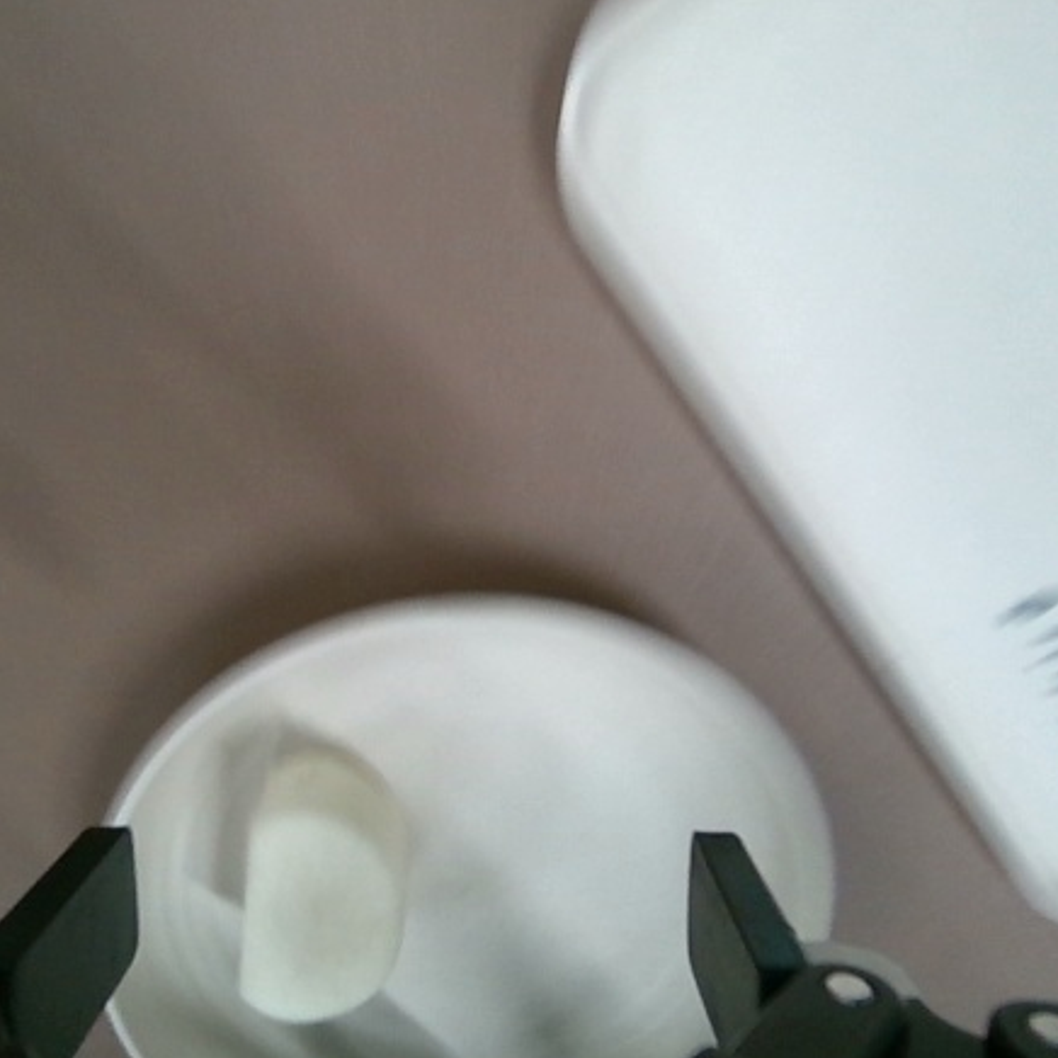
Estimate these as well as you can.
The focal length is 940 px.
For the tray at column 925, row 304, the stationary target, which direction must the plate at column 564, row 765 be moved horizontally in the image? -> right
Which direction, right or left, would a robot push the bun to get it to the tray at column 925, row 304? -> right
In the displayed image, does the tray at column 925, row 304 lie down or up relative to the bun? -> up
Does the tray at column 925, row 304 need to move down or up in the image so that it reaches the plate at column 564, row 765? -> down
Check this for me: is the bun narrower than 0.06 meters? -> yes
